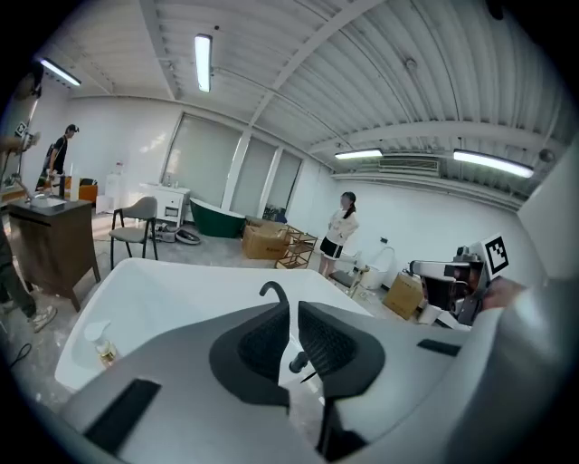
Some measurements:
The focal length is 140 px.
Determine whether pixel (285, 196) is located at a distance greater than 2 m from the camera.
yes
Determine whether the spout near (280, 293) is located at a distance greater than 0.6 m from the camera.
no
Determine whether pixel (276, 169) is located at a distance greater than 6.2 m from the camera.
no
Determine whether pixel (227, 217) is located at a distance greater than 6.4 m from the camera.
no
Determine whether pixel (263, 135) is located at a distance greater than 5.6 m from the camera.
no
